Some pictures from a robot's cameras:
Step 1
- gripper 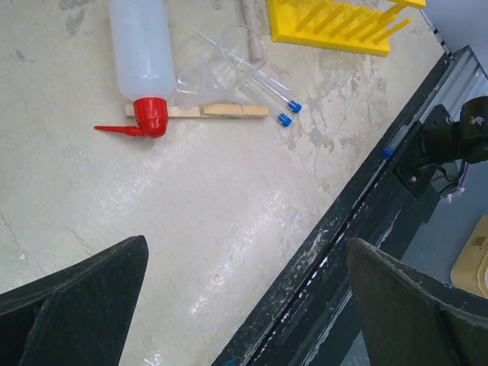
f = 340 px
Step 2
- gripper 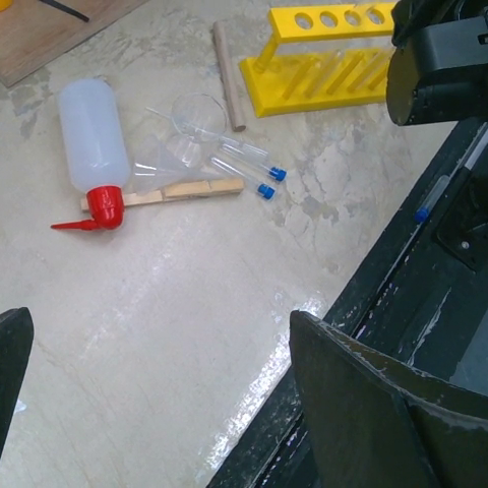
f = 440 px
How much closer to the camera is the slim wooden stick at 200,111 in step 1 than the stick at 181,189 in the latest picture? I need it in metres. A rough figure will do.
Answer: 0.06 metres
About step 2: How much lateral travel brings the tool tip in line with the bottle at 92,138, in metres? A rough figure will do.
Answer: Left: 0.08 metres
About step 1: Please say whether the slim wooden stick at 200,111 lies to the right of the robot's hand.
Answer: No
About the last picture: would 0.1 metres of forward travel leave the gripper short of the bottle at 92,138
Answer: Yes
